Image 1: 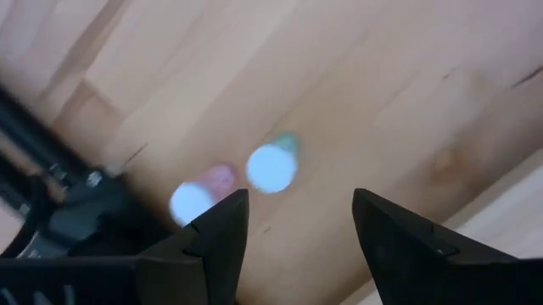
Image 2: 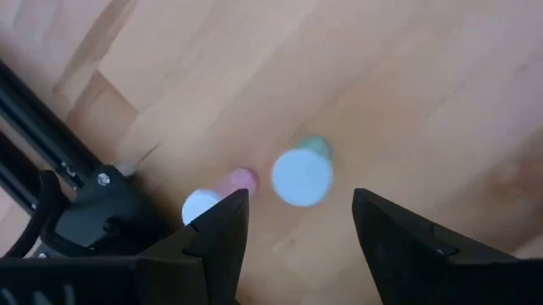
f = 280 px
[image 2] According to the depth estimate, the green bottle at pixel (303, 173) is 12.6 cm from the camera.
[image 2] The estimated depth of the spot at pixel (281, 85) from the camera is 18.1 cm.
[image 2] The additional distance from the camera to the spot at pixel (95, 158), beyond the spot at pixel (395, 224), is 15.4 cm.
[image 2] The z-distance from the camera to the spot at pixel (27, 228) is 18.2 cm.
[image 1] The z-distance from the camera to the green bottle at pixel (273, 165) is 15.2 cm.
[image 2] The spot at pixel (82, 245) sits 20.8 cm from the camera.
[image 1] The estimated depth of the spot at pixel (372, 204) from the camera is 8.7 cm.
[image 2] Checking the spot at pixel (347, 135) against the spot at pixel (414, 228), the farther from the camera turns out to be the spot at pixel (347, 135).
